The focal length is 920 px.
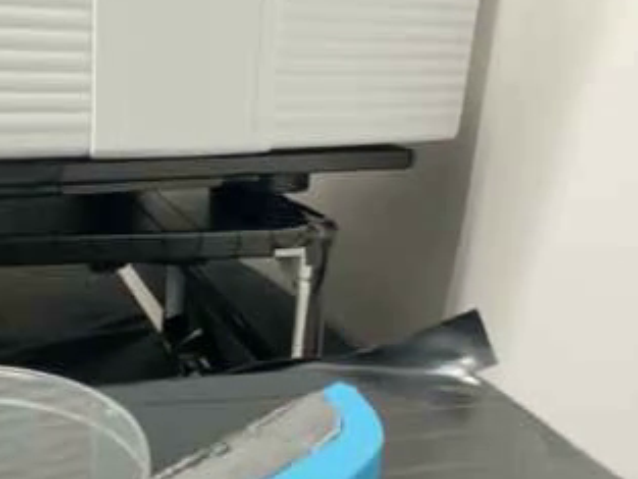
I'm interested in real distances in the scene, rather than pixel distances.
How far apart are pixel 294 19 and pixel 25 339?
0.41 m

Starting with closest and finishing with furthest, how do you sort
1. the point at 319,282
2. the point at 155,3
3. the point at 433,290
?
the point at 155,3 → the point at 319,282 → the point at 433,290

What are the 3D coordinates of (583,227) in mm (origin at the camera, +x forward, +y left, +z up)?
(404, -111, 5)

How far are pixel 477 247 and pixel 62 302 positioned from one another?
1.361 feet

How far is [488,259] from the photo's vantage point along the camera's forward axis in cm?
45.9

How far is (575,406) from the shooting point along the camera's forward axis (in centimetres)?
41.5

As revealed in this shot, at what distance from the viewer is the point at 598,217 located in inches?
15.61

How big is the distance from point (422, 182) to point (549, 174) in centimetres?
9.1

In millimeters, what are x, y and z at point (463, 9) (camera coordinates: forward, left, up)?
(422, -63, 101)

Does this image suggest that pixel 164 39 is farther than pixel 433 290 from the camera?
No

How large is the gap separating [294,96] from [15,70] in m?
0.12

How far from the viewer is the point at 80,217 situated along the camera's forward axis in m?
0.41

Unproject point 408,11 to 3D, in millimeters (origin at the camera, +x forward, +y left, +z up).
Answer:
(403, -37, 96)

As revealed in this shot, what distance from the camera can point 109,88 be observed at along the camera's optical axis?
0.34 metres

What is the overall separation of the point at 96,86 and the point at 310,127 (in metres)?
0.10

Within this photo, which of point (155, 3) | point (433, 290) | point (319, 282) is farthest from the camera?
point (433, 290)

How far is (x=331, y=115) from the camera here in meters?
0.40

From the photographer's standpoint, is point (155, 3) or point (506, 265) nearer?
point (155, 3)

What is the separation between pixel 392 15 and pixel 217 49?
3.30 inches

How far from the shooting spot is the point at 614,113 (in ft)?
1.27

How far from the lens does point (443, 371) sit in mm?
304

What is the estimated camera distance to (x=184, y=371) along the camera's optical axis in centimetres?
65.4
